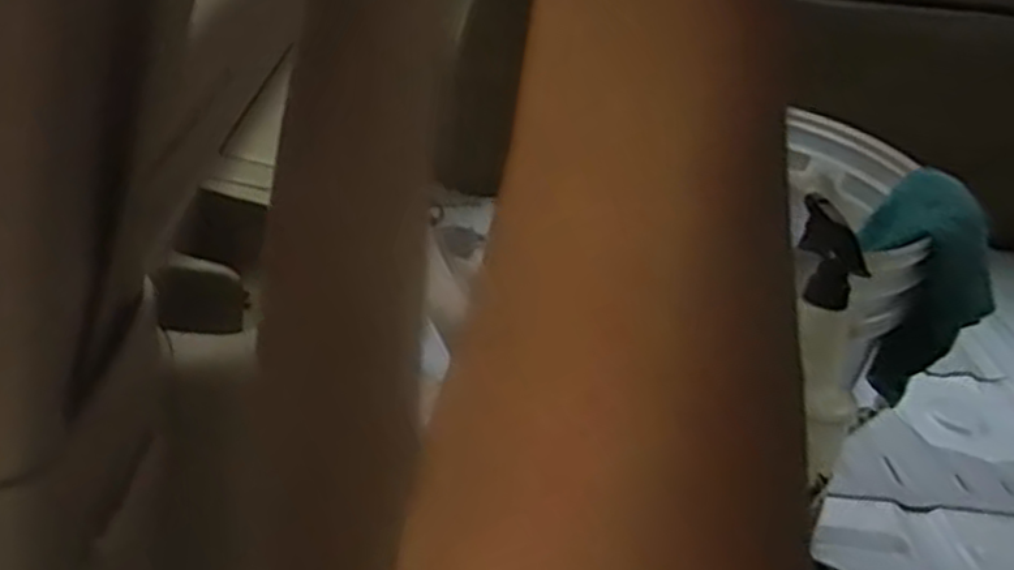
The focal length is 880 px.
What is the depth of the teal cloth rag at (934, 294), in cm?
79.7
